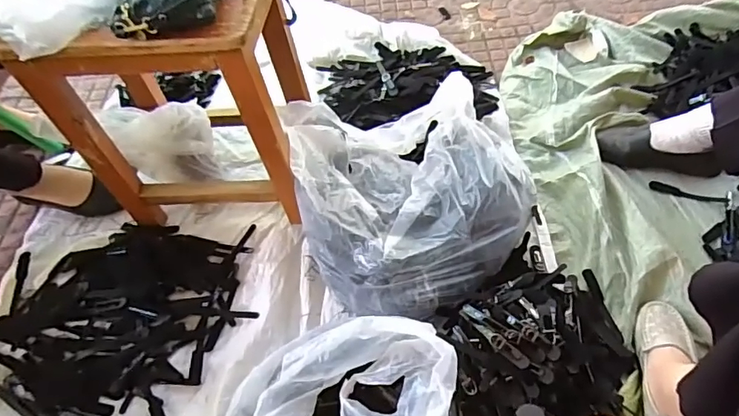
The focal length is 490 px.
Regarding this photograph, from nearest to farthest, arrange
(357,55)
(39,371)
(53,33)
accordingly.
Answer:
(53,33) < (39,371) < (357,55)

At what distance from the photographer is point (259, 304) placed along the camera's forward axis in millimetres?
820

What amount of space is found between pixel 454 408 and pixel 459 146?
0.387 metres

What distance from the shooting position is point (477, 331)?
655 millimetres

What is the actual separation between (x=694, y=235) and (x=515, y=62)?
53.1 cm

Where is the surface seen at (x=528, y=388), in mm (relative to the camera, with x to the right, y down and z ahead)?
(206, 233, 607)

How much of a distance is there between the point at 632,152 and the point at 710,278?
467 mm

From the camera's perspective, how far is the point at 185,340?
79.4cm

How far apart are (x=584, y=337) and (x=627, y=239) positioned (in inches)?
8.44

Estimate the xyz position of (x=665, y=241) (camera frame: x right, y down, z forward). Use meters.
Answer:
(0.484, 0.054, 0.754)

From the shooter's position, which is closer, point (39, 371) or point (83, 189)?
point (39, 371)

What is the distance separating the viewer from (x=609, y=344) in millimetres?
677

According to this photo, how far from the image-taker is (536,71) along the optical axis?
1054 millimetres

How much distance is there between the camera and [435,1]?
1281mm

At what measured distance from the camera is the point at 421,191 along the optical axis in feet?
2.503

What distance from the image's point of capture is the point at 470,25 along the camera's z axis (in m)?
1.209

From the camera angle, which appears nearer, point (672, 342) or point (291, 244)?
point (672, 342)

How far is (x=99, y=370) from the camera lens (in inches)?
30.57

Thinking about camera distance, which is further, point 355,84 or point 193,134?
point 355,84

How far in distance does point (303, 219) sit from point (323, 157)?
0.111 metres

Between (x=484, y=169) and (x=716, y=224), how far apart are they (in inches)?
16.82

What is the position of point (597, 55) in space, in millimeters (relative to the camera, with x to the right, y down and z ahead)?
(510, -339, 1058)

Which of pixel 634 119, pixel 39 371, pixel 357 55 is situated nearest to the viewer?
pixel 39 371
